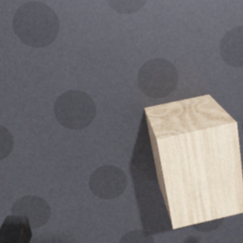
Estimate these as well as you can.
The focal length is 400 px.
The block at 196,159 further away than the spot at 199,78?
No.
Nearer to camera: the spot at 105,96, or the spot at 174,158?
The spot at 174,158.
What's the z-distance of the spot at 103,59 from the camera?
Approx. 17.8 centimetres.
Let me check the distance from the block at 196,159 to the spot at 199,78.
Approx. 4.6 centimetres.
